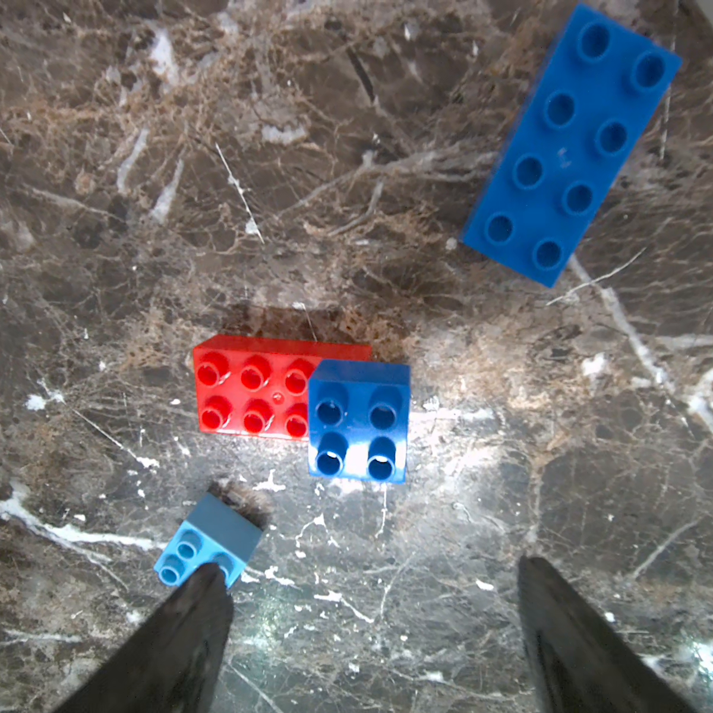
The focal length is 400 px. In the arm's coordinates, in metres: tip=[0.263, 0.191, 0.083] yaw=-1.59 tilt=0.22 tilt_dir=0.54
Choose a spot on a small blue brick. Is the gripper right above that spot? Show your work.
Small blue brick: at (609, 72)
Where the gripper would land: (396, 433)
Error right in the image ≈ 0.057 m
Error up in the image ≈ 0.114 m
Image right, in the arm's axes = (cos(yaw), sin(yaw)) = (cos(-1.59), sin(-1.59)) = (-0.019, -1.000)
Image up, in the arm's axes = (-sin(yaw), cos(yaw)) = (1.000, -0.019)
Move = error right × image right + error up × image up = 0.057 × (-0.019, -1.000) + 0.114 × (1.000, -0.019) = (0.113, -0.059) m
Goal = tip + move = (0.263, 0.191) + (0.113, -0.059) = (0.376, 0.132) m
Length of the move = √(0.113² + (-0.059)²) = 0.127 m
Lined up (within 0.02 m)? 0.127 ≥ 0.02, so no
